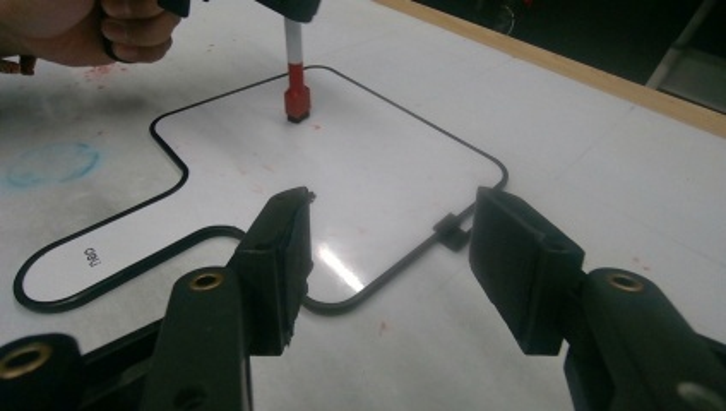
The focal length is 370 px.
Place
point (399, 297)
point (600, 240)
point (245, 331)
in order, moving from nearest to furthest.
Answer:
point (245, 331) < point (399, 297) < point (600, 240)

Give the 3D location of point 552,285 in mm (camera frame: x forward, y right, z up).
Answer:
(71, 37, -15)

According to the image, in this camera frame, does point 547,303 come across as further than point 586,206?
No

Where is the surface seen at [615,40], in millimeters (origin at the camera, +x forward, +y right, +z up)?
(1423, 982, 643)

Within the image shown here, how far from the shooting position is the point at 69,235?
0.18 m

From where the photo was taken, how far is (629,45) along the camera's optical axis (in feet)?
4.53

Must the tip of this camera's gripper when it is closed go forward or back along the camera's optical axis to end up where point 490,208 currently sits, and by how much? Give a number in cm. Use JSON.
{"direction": "back", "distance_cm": 3.3}

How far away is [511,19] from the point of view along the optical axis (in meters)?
1.72

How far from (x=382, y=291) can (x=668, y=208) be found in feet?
0.62

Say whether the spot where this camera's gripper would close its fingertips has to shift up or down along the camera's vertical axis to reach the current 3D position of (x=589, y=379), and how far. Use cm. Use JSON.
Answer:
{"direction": "down", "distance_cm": 2.0}

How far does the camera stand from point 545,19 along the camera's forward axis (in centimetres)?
168.9

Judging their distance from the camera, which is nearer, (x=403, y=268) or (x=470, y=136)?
(x=403, y=268)

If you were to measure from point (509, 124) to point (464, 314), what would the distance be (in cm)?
17.6

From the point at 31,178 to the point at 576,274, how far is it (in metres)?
0.28

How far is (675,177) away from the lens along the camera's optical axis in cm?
24.9

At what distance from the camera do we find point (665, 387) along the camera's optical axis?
0.05 meters

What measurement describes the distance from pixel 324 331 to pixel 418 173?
11.7 centimetres

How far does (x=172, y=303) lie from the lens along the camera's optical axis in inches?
2.56

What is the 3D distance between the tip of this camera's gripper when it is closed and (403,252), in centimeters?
7.8

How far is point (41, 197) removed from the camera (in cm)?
20.8

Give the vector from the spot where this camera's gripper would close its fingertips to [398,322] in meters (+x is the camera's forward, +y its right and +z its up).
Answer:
(0.052, 0.007, -0.043)

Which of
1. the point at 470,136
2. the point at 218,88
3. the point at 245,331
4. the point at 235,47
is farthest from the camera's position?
the point at 235,47

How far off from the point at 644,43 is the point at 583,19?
294 millimetres

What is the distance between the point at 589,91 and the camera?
33.0 cm

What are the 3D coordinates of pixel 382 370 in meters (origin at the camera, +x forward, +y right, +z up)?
(0.149, 0.009, -0.066)

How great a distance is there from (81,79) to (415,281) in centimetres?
31.8
